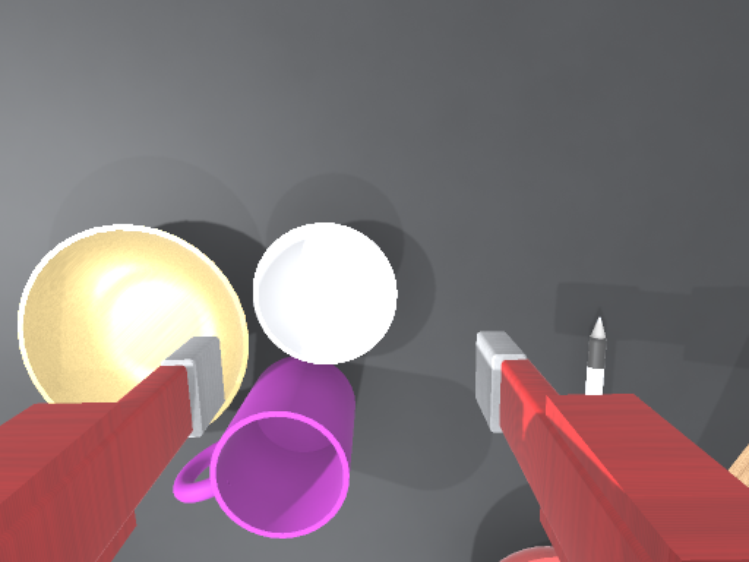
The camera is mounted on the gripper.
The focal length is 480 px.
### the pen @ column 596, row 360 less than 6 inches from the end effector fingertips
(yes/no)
No.

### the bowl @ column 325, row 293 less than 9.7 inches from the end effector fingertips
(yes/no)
Yes.

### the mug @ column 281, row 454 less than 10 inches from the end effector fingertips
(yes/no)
Yes.

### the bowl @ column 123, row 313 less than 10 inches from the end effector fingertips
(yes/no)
Yes.

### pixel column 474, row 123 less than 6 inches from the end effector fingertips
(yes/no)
No.

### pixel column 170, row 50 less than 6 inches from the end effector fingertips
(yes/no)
No.

